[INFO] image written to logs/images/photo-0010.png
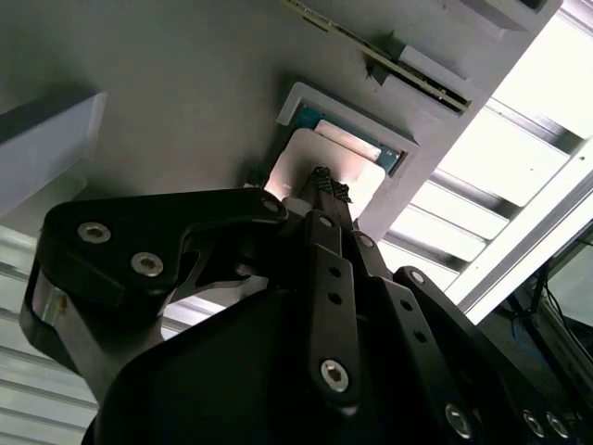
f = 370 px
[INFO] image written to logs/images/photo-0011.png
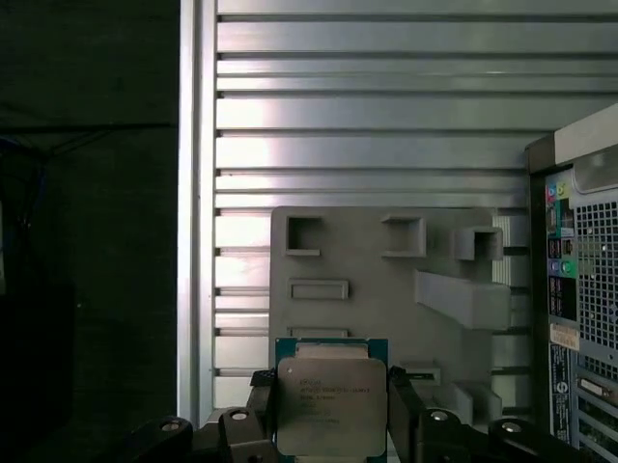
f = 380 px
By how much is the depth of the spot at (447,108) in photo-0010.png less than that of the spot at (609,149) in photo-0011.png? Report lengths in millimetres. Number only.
143
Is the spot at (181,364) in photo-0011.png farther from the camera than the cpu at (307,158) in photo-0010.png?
Yes.
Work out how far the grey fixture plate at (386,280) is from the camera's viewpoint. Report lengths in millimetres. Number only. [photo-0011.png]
374
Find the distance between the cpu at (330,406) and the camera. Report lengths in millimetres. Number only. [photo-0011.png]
147
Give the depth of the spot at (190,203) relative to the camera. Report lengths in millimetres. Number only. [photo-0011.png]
382
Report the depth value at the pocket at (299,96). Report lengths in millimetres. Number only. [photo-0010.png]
138
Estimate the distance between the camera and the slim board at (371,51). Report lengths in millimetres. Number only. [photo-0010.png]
123
